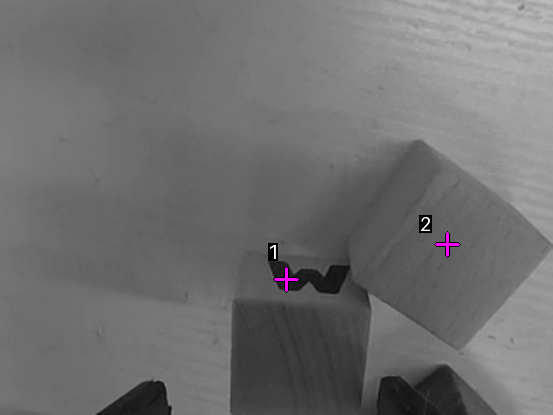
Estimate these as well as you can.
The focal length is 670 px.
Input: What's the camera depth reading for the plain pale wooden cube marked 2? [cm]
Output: Around 13.5 centimetres
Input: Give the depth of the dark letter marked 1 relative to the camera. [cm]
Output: Around 15.4 centimetres
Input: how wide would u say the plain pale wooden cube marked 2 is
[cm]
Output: Around 3.8 centimetres
